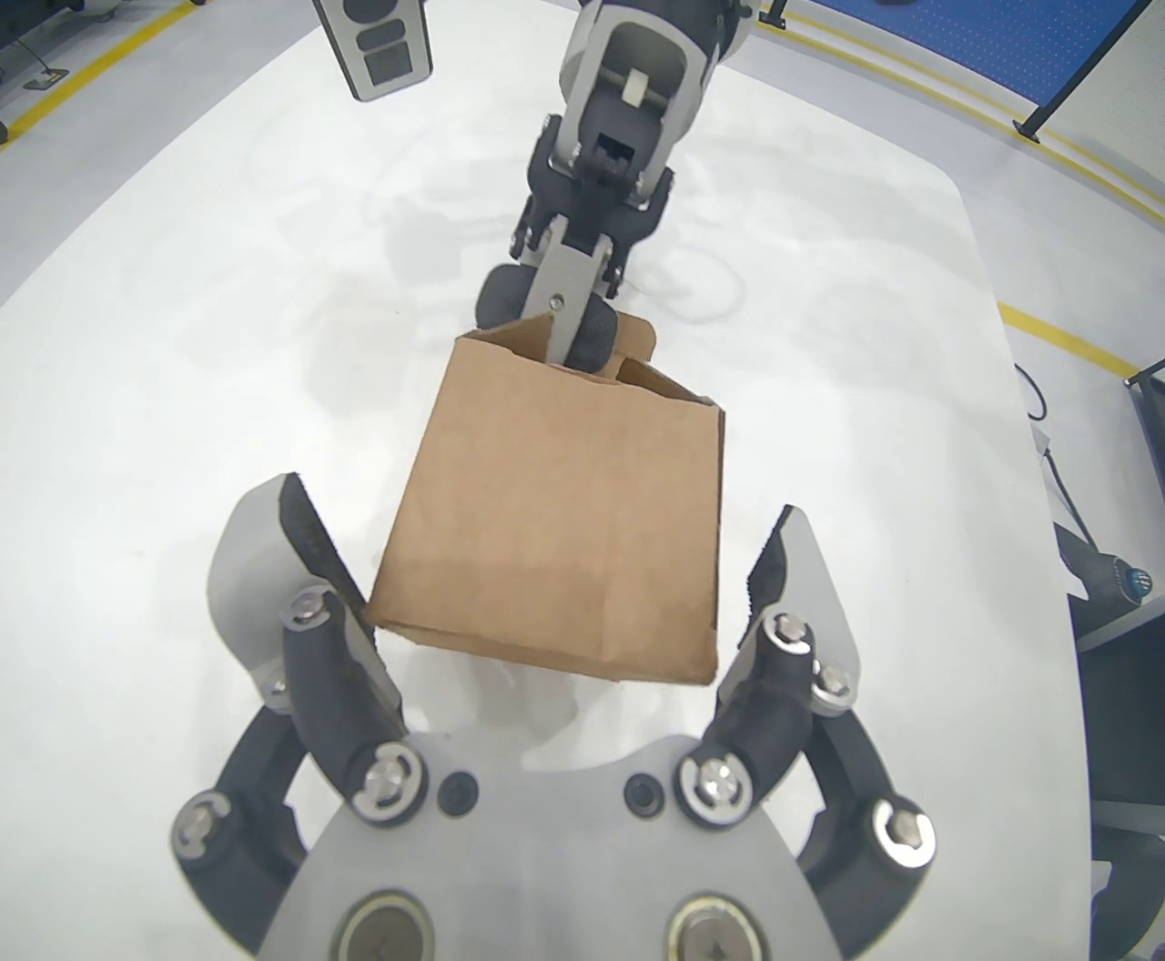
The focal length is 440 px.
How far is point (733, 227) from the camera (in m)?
0.299
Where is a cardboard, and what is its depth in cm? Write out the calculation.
Location: (556, 531)
Edges: (415, 460), (718, 515)
Span in pixels = √((718 − 415)² + (515 − 460)²) = 308 px
Actual span ≈ 7.8 cm
Distance = focal length × actual span / span in pixels = 440 × 7.8 / 308 = 11.1 cm
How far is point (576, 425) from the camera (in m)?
0.115
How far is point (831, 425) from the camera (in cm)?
24.4
